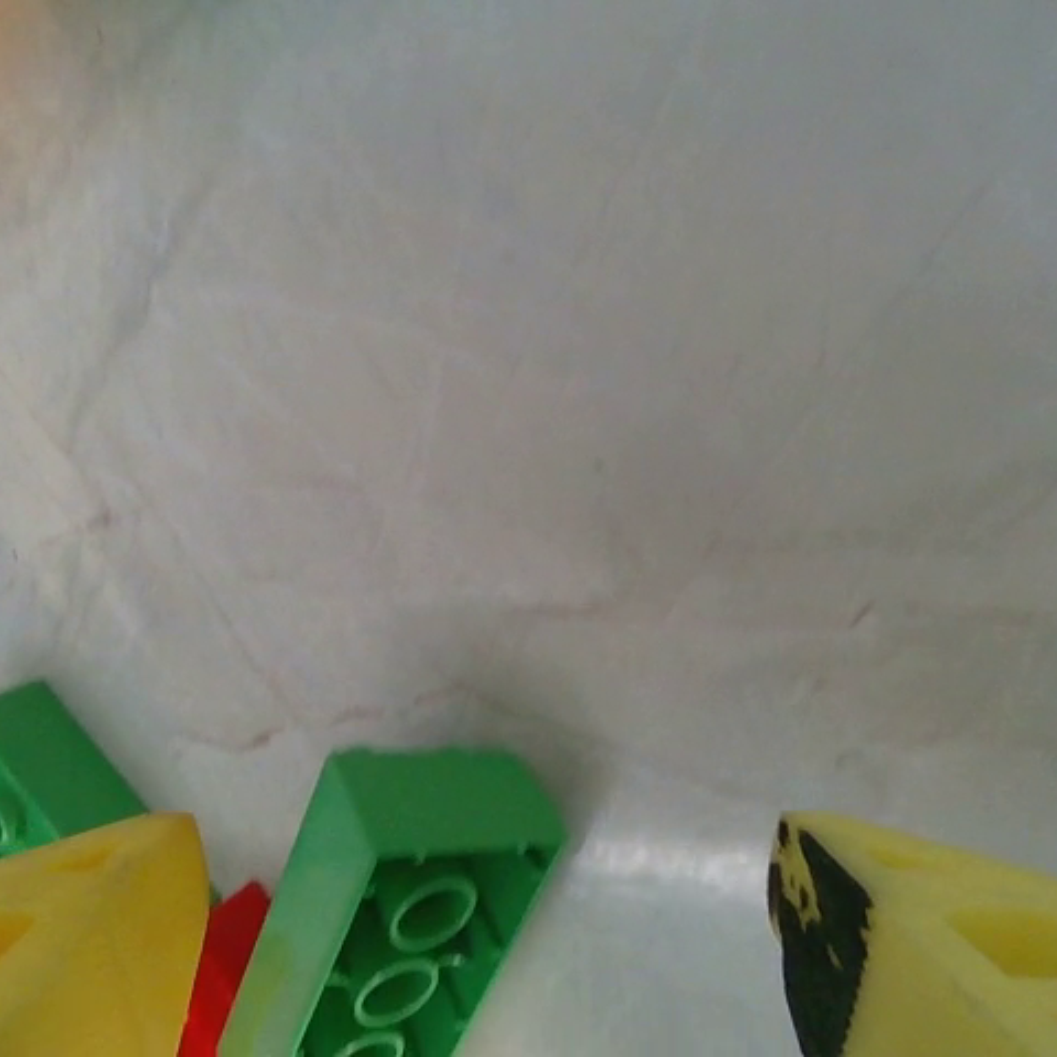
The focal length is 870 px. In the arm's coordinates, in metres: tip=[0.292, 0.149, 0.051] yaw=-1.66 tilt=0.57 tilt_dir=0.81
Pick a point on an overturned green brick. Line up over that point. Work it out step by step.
Overturned green brick: at (406, 912)
Spot straight below the gripper: (606, 738)
Gap right in the image ~ -0.022 m
Gap up in the image ~ -0.022 m
Image right, in the arm's axes = (cos(yaw), sin(yaw)) = (cos(-1.66), sin(-1.66)) = (-0.089, -0.996)
Image up, in the arm's axes = (-sin(yaw), cos(yaw)) = (0.996, -0.089)
Move = gap right * image right + gap up * image up = -0.022 * (-0.089, -0.996) + (-0.022) * (0.996, -0.089) = (-0.020, 0.024) m
New position = tip + move = (0.292, 0.149) + (-0.020, 0.024) = (0.272, 0.173) m
Length of the move = sqrt((-0.020)**2 + 0.024**2) = 0.031 m
Lined up before the move (within 0.02 m)? 0.031 >= 0.02, so no
